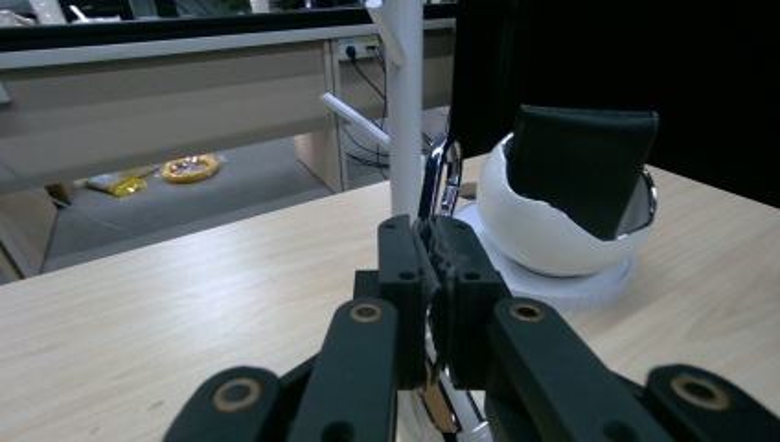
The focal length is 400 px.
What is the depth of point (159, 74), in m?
1.160
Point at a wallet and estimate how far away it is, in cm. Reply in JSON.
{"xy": [578, 151], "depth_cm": 28.6}
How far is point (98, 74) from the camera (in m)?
1.094
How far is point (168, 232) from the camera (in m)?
1.484
